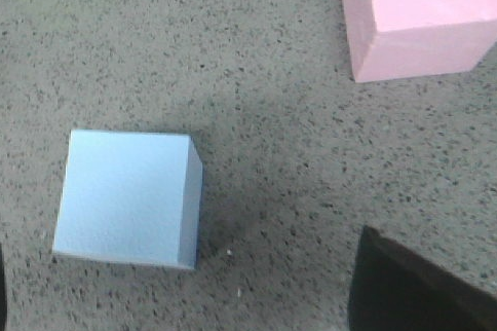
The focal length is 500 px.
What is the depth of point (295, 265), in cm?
27.2
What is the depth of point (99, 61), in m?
0.327
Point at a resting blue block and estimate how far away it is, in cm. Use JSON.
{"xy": [131, 189], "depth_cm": 23.6}
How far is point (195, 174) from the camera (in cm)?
26.6
